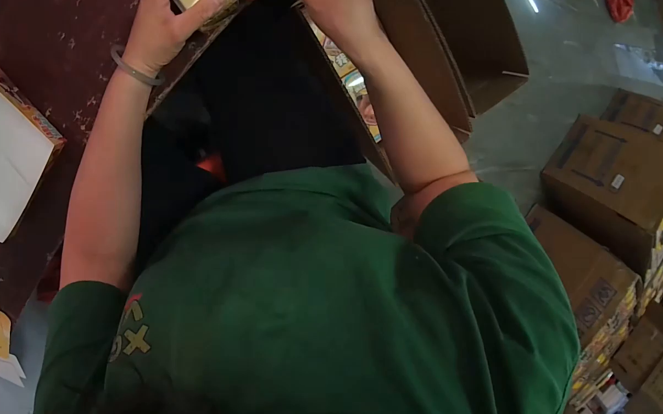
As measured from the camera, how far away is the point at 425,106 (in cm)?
32.9

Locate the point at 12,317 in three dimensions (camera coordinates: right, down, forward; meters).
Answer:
(-0.595, 0.259, 0.414)

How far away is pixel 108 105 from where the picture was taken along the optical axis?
26.3 cm

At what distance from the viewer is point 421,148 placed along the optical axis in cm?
34.6

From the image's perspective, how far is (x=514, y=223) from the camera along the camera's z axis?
0.905 feet

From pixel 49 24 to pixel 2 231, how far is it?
30.8 cm

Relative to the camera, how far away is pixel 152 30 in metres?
0.24

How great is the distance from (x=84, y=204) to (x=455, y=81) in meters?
0.68

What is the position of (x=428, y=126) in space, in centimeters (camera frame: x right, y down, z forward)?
(10.4, -8.0, 33.7)

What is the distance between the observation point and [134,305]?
22.2 cm

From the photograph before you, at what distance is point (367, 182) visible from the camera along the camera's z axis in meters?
0.49

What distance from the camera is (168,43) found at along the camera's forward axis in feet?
0.82

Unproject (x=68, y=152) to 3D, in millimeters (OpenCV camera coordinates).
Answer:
(-344, -61, 343)

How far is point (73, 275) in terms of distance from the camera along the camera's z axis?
0.864 ft
